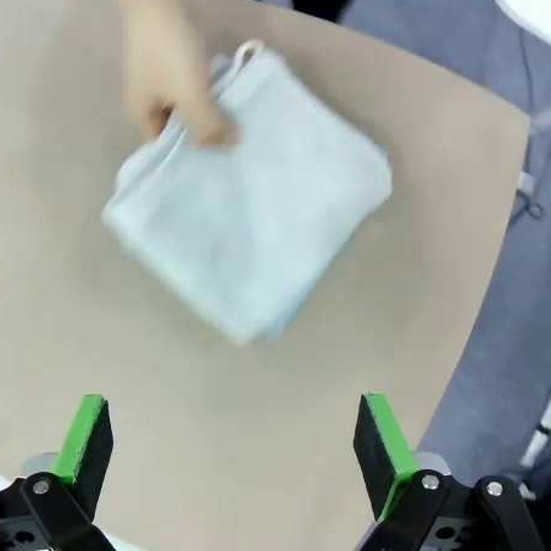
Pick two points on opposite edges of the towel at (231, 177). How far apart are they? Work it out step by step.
Real size ≈ 17.5 cm
Endpoints: (168, 122), (328, 263)
Size in pixels = √((328 − 168)² + (263 − 122)²) = 213 px
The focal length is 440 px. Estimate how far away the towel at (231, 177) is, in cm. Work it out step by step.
Depth = focal length × real size ÷ size in pixels = 440 × 17.5 ÷ 213 = 36.2 cm
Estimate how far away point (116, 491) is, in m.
0.450
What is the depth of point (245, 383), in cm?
41.7
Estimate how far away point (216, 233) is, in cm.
35.5
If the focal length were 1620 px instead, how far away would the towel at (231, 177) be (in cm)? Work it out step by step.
Depth = focal length × real size ÷ size in pixels = 1620 × 17.5 ÷ 213 = 133.1 cm
